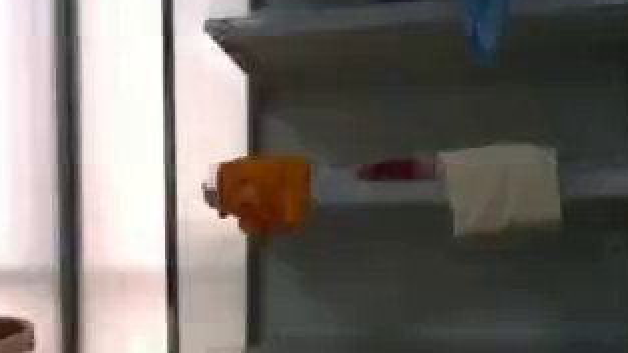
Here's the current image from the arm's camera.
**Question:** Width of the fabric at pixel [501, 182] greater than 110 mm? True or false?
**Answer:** True

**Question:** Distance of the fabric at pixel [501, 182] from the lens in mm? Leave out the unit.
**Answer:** 1176

